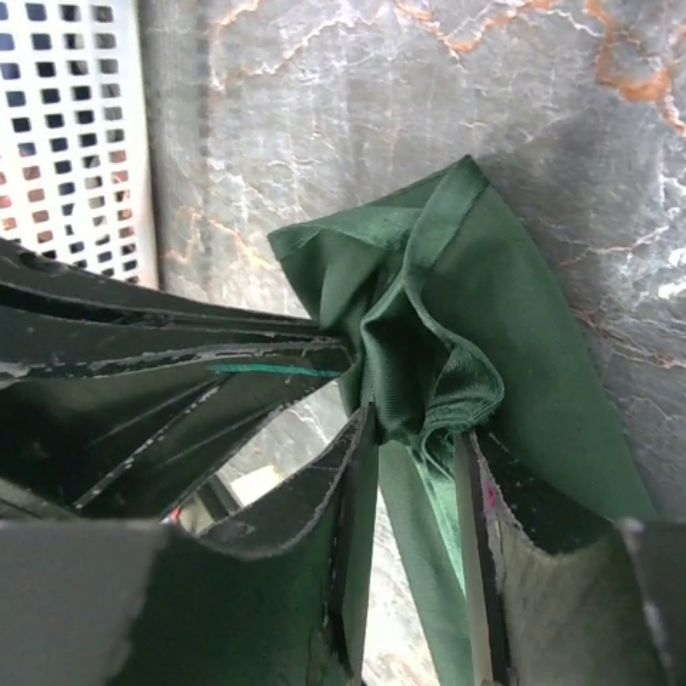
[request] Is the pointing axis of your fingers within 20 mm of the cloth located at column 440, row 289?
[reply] no
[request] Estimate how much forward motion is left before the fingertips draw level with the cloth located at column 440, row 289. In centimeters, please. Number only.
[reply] 1.3
